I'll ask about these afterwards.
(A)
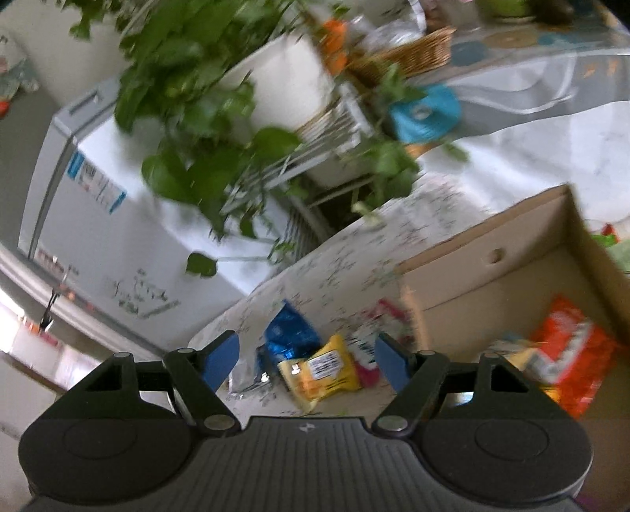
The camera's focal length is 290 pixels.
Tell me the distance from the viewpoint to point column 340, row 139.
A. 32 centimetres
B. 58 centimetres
A.
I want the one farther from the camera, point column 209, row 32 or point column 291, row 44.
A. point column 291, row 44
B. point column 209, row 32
A.
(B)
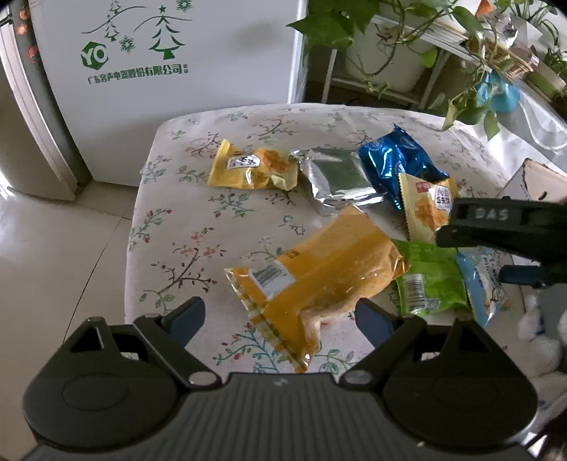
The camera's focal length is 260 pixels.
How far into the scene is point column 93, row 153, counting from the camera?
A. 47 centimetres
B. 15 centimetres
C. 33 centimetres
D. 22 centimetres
A.
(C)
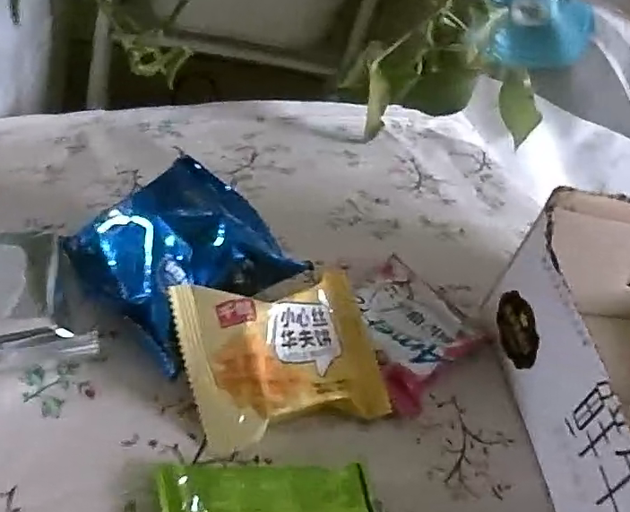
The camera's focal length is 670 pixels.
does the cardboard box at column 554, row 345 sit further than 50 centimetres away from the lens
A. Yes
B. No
B.
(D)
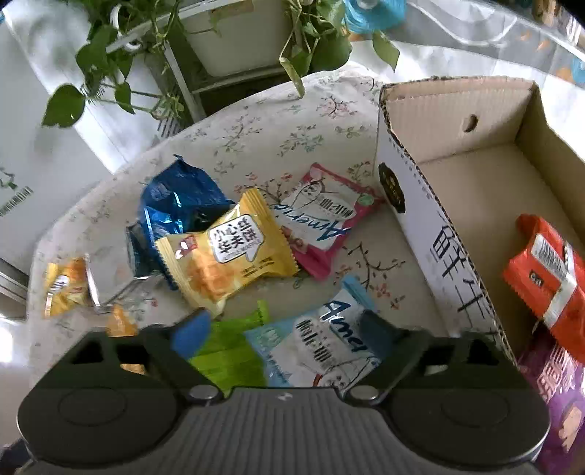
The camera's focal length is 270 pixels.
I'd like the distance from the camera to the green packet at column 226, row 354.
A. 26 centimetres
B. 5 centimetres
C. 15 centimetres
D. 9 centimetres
C.
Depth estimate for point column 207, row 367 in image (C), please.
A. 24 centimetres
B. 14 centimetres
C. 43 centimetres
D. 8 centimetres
A.
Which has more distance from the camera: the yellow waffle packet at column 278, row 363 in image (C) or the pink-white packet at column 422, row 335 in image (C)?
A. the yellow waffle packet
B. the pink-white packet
B.
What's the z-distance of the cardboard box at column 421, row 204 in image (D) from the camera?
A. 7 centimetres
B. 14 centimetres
B.
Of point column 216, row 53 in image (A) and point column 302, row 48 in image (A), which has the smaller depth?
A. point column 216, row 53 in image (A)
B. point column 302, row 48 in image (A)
A.
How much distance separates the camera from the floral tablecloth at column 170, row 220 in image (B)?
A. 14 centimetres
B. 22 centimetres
B.
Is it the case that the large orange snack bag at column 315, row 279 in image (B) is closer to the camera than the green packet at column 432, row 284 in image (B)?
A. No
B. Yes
B.
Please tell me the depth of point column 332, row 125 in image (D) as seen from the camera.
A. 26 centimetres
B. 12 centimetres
A.
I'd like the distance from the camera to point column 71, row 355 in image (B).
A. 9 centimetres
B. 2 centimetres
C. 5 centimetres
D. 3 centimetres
C.
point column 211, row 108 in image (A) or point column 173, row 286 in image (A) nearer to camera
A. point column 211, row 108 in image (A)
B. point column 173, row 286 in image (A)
A.
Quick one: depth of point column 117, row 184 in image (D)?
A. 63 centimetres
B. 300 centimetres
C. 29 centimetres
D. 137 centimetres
C.
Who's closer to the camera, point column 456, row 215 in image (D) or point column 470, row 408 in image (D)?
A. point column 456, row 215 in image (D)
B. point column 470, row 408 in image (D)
B.
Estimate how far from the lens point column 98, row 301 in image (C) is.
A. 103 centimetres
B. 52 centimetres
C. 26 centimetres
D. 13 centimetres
C.
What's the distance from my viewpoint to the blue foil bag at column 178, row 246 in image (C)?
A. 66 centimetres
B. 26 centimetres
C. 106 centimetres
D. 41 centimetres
B.
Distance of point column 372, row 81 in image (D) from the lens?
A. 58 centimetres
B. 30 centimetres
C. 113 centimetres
B.
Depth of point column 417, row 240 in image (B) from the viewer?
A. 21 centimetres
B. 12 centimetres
A.
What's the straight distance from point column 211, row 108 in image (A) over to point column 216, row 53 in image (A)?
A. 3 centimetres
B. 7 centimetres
B.
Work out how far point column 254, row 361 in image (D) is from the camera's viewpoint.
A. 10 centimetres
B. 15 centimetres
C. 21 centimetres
B.
